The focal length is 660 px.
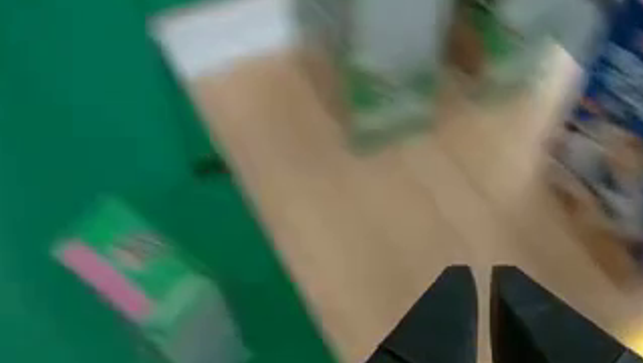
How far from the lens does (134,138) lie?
0.520 meters

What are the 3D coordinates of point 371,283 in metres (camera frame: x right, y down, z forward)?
(0.023, 0.044, 0.285)

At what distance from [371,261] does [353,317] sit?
0.028 m

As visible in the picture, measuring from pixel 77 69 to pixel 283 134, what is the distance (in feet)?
0.963

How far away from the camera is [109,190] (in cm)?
49.5

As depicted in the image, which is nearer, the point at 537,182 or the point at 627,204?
the point at 627,204

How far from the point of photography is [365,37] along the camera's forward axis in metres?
0.257

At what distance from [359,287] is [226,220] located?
0.689ft

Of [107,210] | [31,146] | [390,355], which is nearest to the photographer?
[390,355]

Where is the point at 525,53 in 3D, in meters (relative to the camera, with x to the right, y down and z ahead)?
(0.101, -0.063, 0.313)

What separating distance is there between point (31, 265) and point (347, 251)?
0.262 meters

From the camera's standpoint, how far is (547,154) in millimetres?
319

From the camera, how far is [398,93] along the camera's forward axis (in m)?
0.295

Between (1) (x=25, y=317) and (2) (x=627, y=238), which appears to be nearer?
(2) (x=627, y=238)

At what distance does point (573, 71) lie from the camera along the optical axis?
34.9 cm

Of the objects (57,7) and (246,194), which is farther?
(57,7)

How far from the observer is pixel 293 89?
34.7 centimetres

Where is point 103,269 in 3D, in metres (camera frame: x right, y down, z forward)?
(-0.097, 0.040, 0.319)

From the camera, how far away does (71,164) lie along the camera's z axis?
508mm

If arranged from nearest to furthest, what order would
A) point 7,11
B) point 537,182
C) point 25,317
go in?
point 537,182 < point 25,317 < point 7,11

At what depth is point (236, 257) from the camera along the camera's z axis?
0.460m

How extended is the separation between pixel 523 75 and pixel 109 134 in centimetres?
32.4

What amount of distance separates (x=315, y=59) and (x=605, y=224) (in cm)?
15.4
